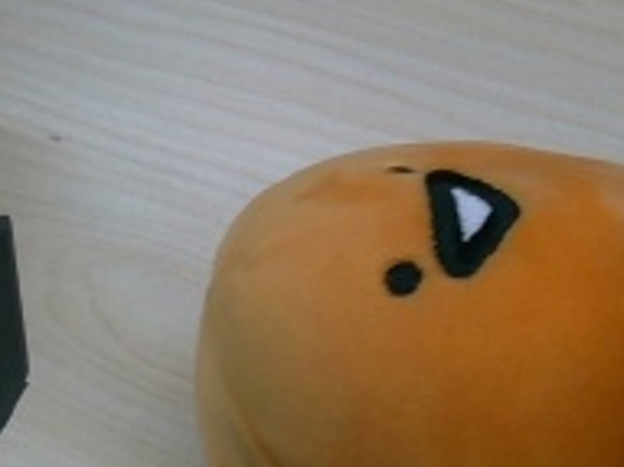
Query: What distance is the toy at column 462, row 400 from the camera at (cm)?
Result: 10.5 cm.
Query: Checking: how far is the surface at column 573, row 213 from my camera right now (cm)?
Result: 11.5 cm.
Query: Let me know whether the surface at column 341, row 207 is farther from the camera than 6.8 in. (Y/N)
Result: N.
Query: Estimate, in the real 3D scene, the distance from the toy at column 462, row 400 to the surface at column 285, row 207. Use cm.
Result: 4.7 cm.
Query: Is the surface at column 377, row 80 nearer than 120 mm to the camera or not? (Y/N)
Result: N.
